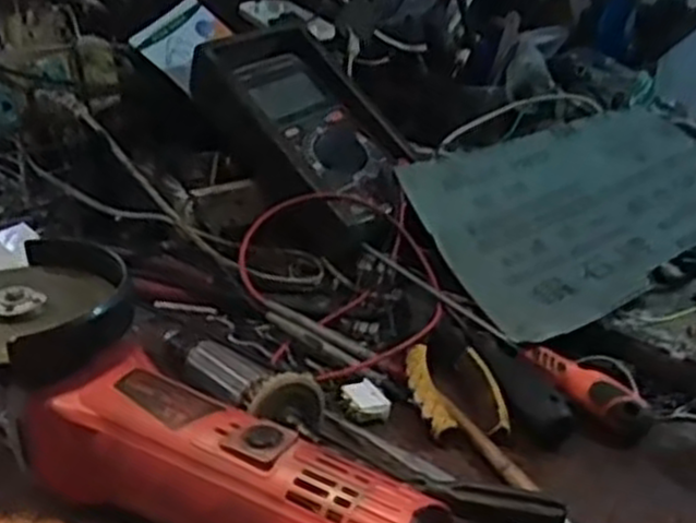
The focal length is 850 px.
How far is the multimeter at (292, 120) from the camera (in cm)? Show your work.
Edge pixels: (240, 33), (391, 205)
Physical span ~ 18.1 cm
Span in the image = sqrt((391 - 240)**2 + (205 - 33)**2) = 229 px
Depth = focal length * physical span / span in the image = 850 * 18.1 / 229 = 67.2 cm
